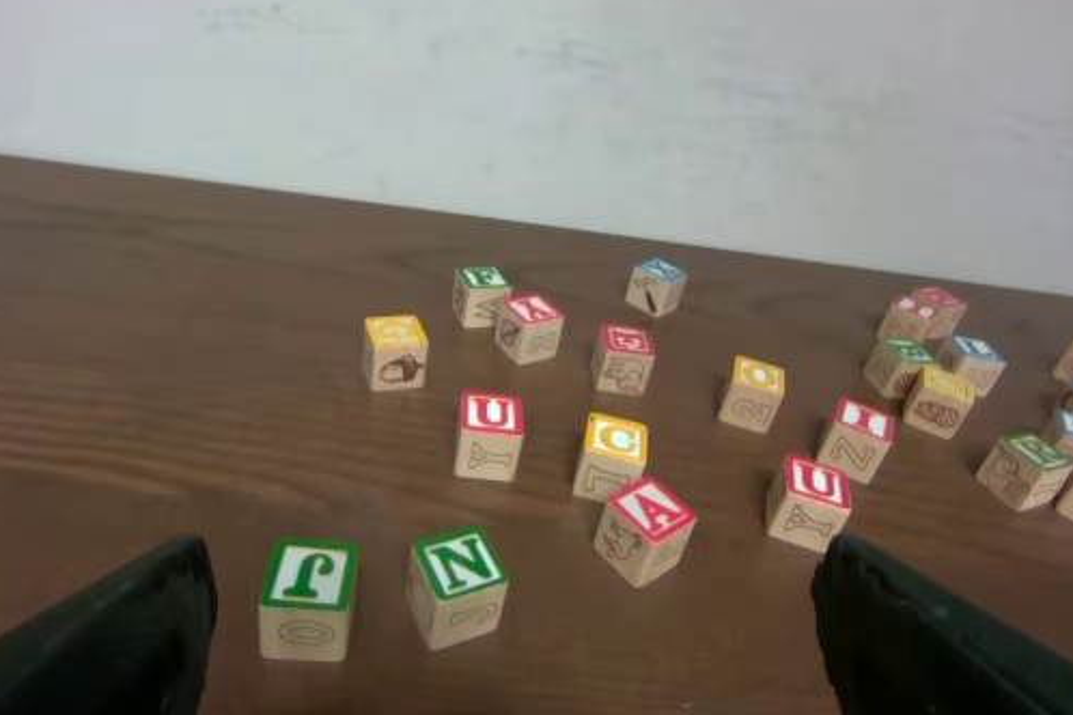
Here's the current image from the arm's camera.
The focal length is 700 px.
- With x counting up from the image's left edge, would assigning the green-lettered cube at (x=311, y=582)'s x to the red-faced cube at (x=492, y=412) by mistake give an x that is too large or too small?
= too small
- If the green-lettered cube at (x=311, y=582) were pushed straight away from the red-faced cube at (x=492, y=412), which way would it move from the camera's view, left or right?
= left
- In a nearest-first ordering of the green-lettered cube at (x=311, y=582) and the yellow-faced cube at (x=397, y=339) by distance from the camera, would placing the yellow-faced cube at (x=397, y=339) first be correct or wrong?
= wrong
- With y pointing up, when moving the mouse from the green-lettered cube at (x=311, y=582) to the red-faced cube at (x=492, y=412), is the vertical offset negative or positive?
= positive
